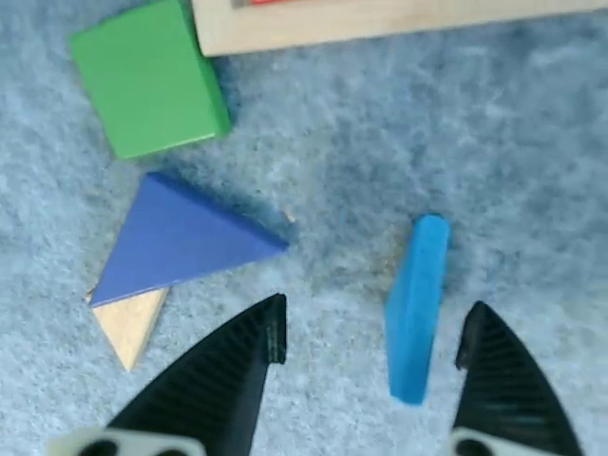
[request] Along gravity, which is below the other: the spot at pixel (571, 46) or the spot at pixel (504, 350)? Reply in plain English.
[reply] The spot at pixel (571, 46) is lower.
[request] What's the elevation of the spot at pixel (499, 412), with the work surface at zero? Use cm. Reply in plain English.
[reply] Its height is 4.5 centimetres.
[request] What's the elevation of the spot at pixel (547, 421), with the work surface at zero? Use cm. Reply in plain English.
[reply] Its height is 4.5 centimetres.
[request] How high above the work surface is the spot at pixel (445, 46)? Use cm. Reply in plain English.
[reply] It's 0.0 centimetres up.
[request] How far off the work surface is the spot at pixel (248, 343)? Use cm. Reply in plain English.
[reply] It's 3.6 centimetres up.
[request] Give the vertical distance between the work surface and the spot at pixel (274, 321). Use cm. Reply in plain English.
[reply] It's 2.6 centimetres up.
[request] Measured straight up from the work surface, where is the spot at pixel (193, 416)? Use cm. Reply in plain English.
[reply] Its height is 6.0 centimetres.
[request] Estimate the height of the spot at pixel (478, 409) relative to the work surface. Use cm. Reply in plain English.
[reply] Its height is 4.4 centimetres.
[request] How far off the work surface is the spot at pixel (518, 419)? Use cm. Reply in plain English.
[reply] It's 4.6 centimetres up.
